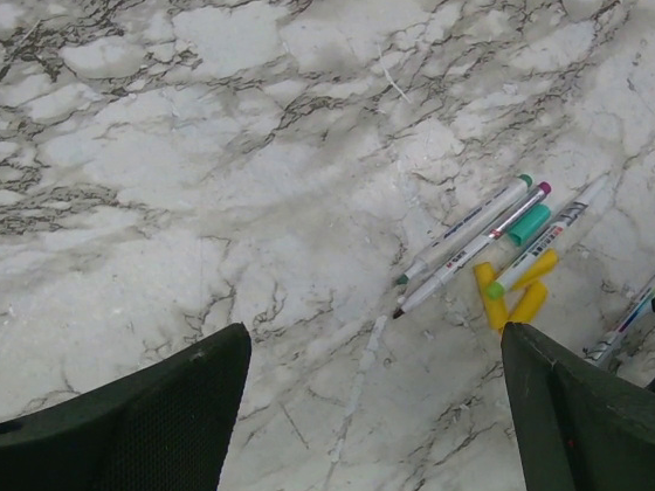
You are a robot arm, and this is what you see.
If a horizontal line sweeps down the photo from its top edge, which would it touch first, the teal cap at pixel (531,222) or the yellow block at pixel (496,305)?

The teal cap.

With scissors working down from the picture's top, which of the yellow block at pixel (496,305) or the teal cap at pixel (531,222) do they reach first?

The teal cap.

